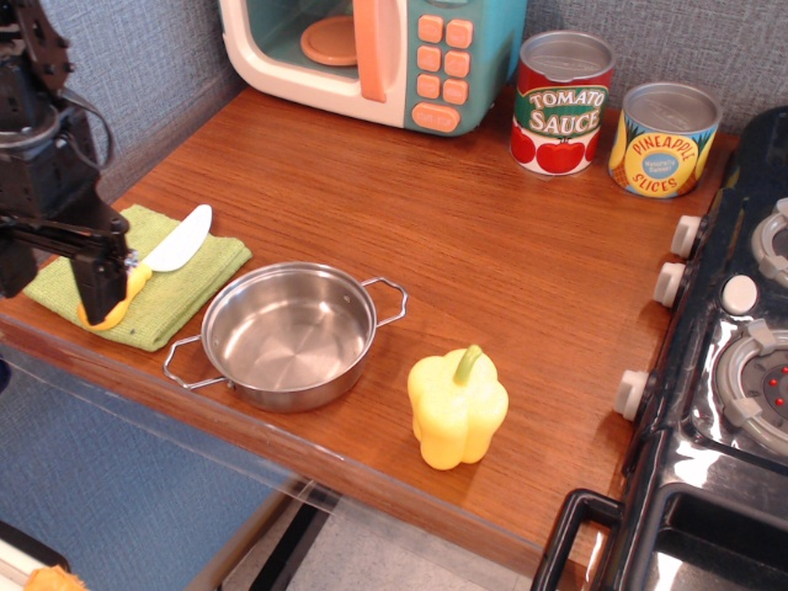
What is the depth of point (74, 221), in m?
0.361
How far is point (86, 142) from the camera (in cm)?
37.5
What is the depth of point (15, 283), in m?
0.412
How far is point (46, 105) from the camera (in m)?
0.349
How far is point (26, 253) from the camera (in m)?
0.414
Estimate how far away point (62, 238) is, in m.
0.379
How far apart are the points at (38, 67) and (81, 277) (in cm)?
10.4
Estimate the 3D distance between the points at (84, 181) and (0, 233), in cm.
5.4
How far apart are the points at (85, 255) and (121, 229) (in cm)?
2.4
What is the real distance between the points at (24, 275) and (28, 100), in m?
0.124
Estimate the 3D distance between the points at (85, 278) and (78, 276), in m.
0.004
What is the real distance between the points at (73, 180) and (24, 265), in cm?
7.4
